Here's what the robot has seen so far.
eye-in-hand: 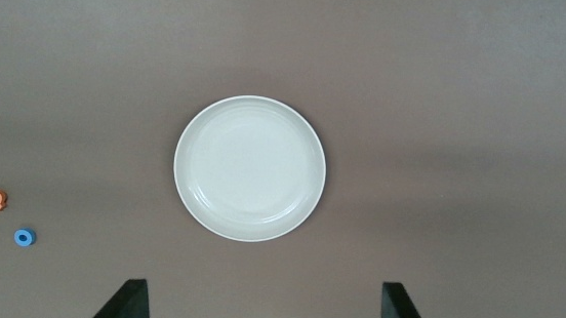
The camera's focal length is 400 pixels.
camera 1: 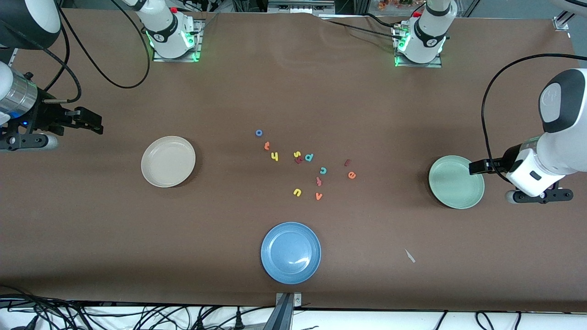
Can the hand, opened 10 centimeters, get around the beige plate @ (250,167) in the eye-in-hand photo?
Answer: no
